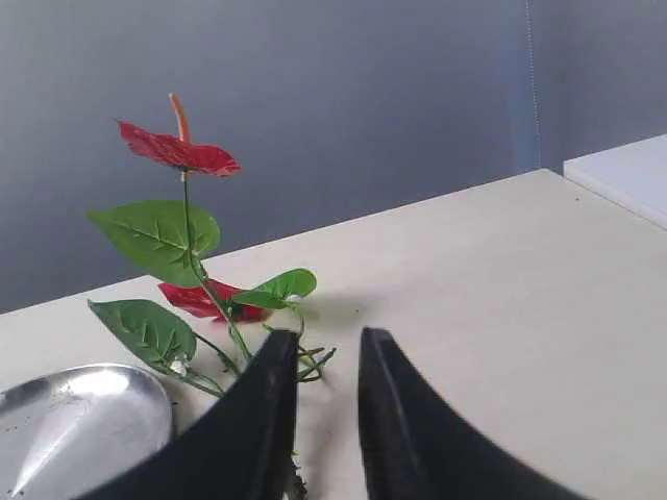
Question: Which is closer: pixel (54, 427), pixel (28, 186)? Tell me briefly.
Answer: Pixel (54, 427), I think.

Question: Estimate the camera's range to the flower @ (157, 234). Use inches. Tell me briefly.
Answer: Somewhere near 17.4 in.

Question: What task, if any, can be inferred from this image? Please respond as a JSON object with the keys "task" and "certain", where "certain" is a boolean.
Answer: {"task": "possibly manipulating objects on a table with a gripper", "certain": false}

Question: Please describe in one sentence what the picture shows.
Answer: The picture shows red flowers with green leaves beside a shiny silver dish on a pale tabletop, with dark, blurred gripper fingers in the foreground and a grey-blue surface behind.

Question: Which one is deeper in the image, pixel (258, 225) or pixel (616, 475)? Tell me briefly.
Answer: Pixel (258, 225) is the farther one.

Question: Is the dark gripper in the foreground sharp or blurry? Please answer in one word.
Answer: Blurry

